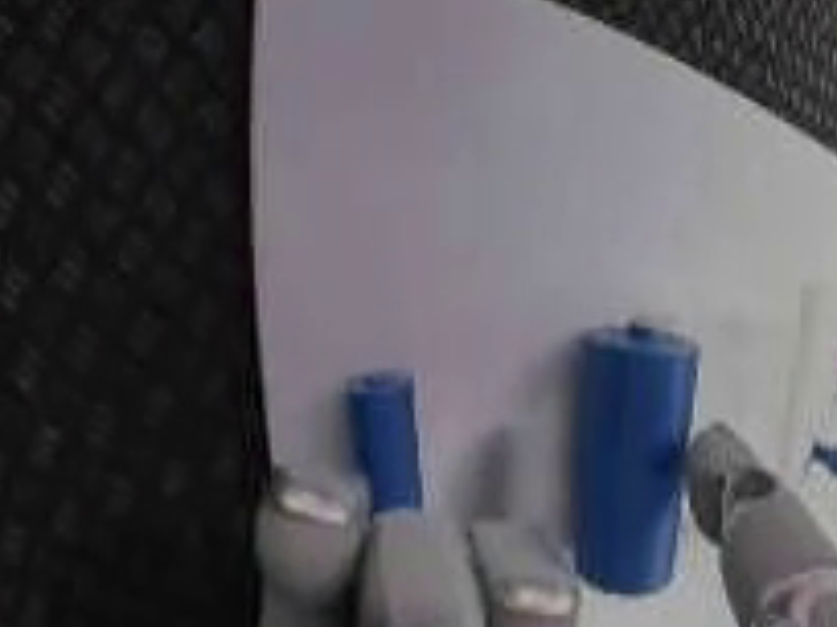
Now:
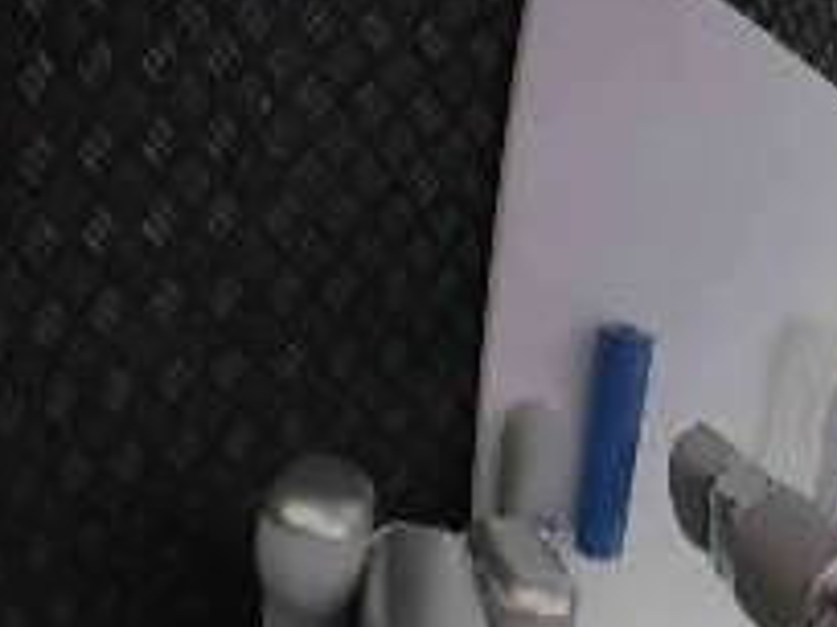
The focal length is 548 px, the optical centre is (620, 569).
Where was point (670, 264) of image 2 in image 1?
[505, 288]
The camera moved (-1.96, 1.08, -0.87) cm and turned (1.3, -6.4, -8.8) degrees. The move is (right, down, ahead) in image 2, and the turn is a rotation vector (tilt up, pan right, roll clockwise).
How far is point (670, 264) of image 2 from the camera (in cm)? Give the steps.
Match in image 1: (505, 288)
Lens distortion: too large to triangulate
Depth ≈ 14.3 cm
